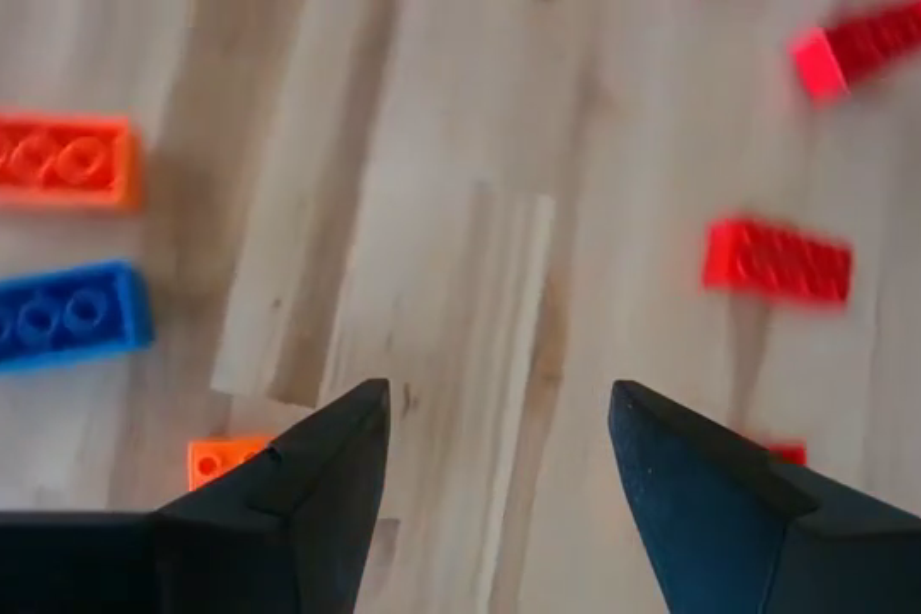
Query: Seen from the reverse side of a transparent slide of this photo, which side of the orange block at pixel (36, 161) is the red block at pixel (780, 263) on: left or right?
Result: Left
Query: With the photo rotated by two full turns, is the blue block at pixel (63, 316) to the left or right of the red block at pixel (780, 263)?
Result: Left
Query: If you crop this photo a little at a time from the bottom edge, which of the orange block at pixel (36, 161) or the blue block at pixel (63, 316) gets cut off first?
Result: The blue block
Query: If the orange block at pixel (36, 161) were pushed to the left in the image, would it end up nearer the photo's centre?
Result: No
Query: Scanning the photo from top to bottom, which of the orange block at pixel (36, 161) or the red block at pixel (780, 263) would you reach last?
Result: The red block
